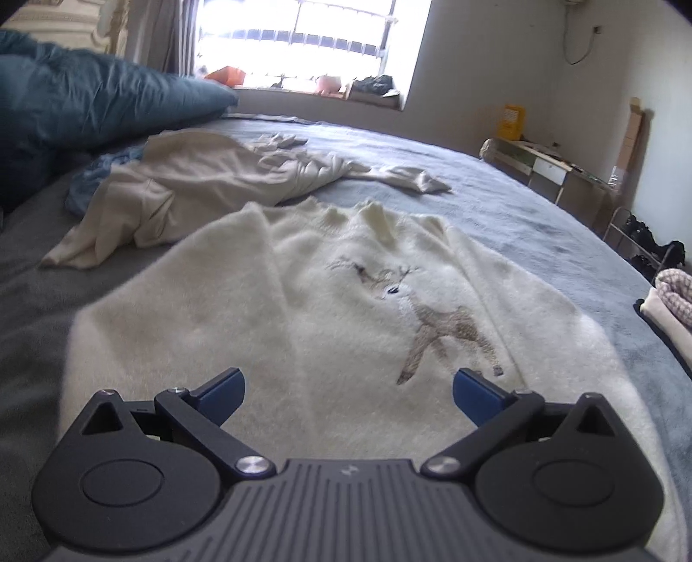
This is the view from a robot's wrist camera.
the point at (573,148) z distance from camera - 5.7 feet.
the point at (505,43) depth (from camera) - 5.2 feet.
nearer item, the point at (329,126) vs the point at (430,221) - The point at (430,221).
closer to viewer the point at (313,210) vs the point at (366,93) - The point at (313,210).
